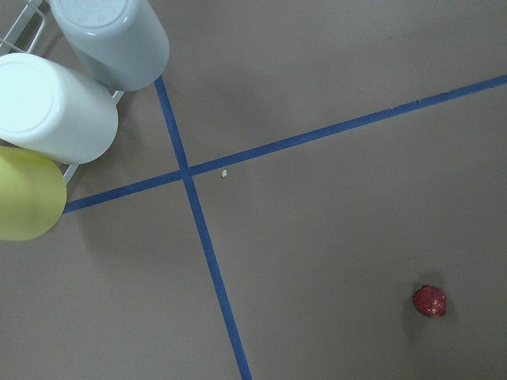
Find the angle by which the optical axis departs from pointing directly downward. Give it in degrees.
Approximately 5 degrees
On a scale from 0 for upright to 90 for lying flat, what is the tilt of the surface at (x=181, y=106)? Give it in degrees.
Approximately 90 degrees
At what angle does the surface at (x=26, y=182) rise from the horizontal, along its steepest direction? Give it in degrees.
Approximately 84 degrees
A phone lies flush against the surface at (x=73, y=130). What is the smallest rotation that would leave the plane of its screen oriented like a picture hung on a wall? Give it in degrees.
Approximately 10 degrees
